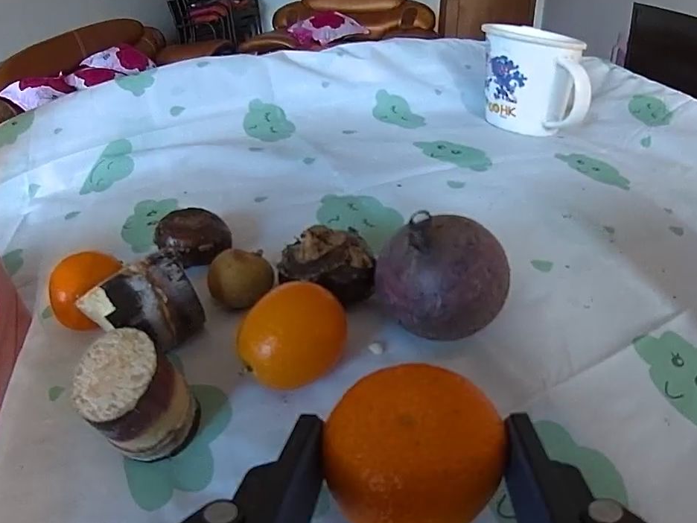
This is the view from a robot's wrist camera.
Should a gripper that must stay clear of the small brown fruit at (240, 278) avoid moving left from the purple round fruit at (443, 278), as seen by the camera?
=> yes
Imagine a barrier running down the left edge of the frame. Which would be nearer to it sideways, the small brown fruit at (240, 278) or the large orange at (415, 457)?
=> the small brown fruit
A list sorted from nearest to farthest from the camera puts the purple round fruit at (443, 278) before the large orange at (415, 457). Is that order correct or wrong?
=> wrong
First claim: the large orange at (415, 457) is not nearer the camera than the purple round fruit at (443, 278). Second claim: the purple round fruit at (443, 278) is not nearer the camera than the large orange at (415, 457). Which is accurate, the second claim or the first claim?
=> the second claim
